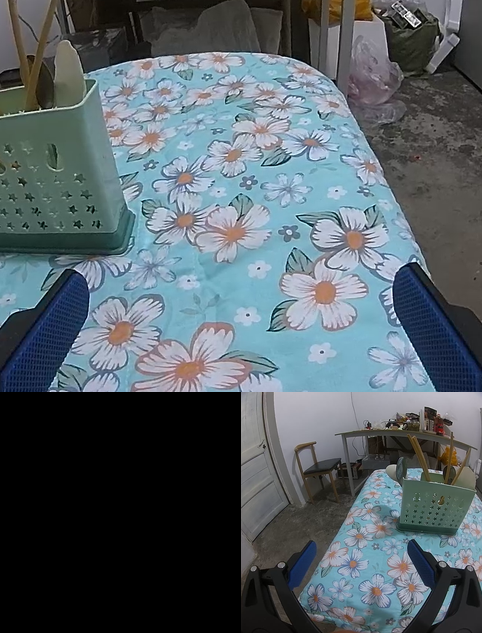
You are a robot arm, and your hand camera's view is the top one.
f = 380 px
How far is it from the surface at 319,133 over to the surface at 211,214? Give it in centimetres. 18
Distance to the surface at 465,158 exceeds distance to the surface at 319,133 by how much? Give it in centimetres. 80
quick q: the surface at 260,22 farther from cam than the surface at 211,214? (Y/N) Y
which is nearer, the surface at 333,164 or the surface at 122,344 surface at 122,344
Find the distance between the surface at 425,82 and the camera. Give it in centimetres. 177
How far is the surface at 465,158 away from the surface at 333,164? Give it in centimetres. 113
